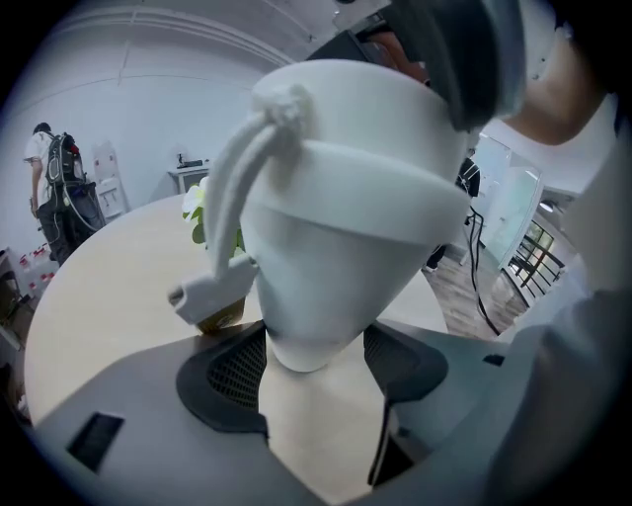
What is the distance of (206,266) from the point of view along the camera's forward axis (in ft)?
0.741

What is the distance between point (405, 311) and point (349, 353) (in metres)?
0.119

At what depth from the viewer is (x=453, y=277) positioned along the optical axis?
64.10 inches

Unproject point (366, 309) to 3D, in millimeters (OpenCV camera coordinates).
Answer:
(22, 26, 60)

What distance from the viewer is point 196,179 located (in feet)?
5.803

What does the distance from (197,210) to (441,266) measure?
2.603 metres

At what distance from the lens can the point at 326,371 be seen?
0.436 feet

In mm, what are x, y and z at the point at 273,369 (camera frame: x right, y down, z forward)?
(-44, 122, 127)

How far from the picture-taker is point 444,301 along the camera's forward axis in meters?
1.255

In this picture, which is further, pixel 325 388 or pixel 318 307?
pixel 325 388

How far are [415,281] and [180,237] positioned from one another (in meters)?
0.524

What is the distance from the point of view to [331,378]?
12.7 cm

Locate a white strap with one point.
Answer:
[228, 203]

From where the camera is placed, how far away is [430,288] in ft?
0.836

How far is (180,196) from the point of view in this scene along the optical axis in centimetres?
50.4

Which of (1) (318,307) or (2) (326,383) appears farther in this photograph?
(2) (326,383)

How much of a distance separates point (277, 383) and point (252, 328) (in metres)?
0.097
